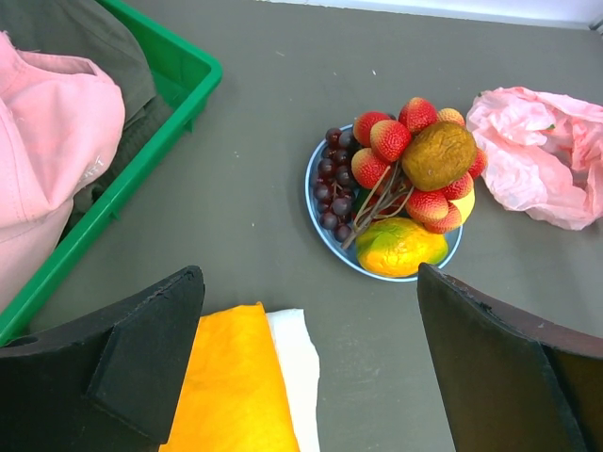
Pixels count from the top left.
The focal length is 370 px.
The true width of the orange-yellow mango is 6 centimetres.
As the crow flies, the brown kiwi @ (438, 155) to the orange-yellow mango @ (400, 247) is 10 centimetres.
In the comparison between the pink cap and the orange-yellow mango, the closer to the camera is the pink cap.
